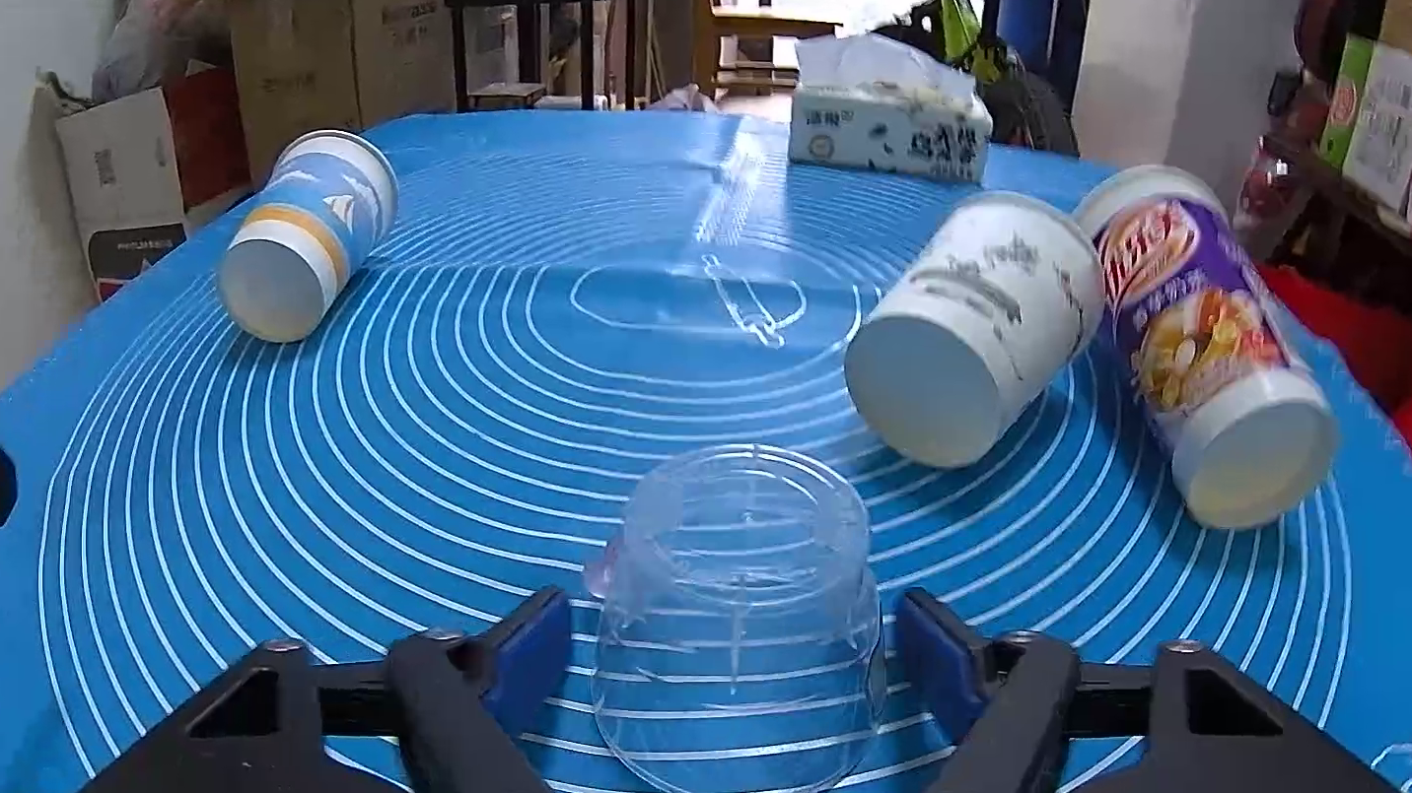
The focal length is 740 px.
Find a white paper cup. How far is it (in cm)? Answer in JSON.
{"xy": [974, 328], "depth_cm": 17.8}
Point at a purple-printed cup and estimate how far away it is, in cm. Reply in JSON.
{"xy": [1206, 343], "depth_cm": 17.9}
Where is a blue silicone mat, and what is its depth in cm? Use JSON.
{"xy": [511, 451], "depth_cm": 20.3}
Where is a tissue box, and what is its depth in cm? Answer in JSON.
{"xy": [890, 131], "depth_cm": 42.1}
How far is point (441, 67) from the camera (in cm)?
78.0
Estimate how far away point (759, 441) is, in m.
0.21
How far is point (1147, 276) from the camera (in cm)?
20.7
